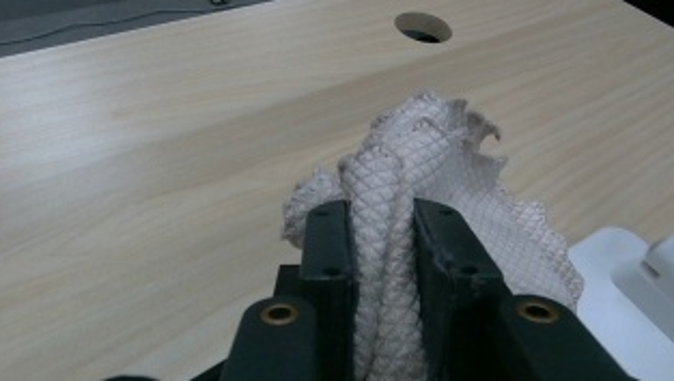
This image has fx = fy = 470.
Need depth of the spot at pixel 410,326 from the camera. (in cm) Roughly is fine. Approx. 8 cm.
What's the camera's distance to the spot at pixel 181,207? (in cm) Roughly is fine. Approx. 24 cm.
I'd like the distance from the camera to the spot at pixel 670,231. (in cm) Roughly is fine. Approx. 27 cm.
